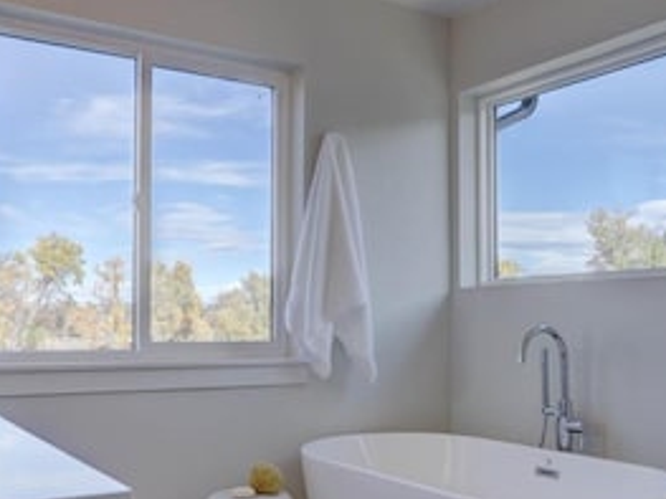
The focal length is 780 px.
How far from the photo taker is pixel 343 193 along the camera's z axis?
9.97 ft

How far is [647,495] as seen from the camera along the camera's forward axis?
2211 mm

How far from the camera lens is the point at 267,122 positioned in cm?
318

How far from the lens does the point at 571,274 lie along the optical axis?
2930 millimetres

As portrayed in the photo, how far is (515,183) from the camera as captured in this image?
10.9 ft

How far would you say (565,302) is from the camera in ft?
9.38

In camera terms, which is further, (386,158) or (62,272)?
(386,158)

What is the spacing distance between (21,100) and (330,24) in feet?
3.94

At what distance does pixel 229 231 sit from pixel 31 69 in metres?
0.84

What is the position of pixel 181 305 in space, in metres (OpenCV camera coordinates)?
(-0.55, 0.22, 2.90)

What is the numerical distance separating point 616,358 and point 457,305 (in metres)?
0.89

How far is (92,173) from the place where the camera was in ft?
9.20

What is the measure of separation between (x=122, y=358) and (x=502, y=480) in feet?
4.76

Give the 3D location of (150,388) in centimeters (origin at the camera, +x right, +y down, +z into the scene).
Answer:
(-63, 49, 271)

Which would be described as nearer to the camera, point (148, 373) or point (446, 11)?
point (148, 373)

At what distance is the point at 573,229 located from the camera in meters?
2.97

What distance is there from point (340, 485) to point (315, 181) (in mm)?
1182

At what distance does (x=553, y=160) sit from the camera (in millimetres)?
3122

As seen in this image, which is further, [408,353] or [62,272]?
[408,353]

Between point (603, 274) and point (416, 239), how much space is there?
0.87 metres

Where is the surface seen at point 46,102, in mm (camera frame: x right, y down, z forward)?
(-947, -470, 2764)
